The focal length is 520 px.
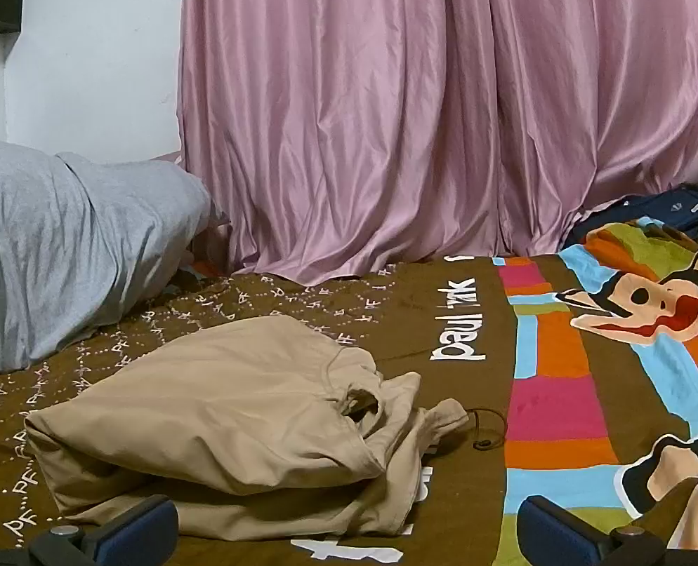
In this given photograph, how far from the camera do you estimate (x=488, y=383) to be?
539 mm

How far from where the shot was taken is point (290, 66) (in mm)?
1358

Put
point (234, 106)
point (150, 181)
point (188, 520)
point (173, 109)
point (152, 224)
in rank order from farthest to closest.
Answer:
point (173, 109), point (234, 106), point (150, 181), point (152, 224), point (188, 520)

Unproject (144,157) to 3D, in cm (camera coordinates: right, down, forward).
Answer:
(-66.5, -43.4, 161.1)

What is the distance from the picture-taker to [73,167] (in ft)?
3.554

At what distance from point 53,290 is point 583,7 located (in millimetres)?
1497

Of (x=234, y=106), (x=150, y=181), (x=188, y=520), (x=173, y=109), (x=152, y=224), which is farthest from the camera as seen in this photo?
(x=173, y=109)

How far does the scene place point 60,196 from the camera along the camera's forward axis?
959mm

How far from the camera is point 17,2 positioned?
158.6 centimetres

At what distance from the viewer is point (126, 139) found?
1611mm

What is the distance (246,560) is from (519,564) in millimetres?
157

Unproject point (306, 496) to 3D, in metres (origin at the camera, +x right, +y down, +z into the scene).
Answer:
(-0.026, 0.127, 0.294)

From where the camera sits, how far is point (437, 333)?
2.393 feet

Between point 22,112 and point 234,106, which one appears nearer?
point 234,106

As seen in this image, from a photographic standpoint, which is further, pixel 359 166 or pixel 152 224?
pixel 359 166

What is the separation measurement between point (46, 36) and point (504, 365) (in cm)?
200.4

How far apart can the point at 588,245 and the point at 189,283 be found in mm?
976

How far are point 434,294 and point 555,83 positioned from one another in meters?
0.827

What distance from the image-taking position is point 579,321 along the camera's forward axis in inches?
27.99

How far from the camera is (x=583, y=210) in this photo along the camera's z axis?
52.74 inches

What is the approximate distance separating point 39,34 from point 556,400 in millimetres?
2128

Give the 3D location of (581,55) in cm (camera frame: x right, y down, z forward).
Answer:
(63.4, -66.4, 127.1)

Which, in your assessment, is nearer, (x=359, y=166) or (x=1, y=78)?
(x=359, y=166)
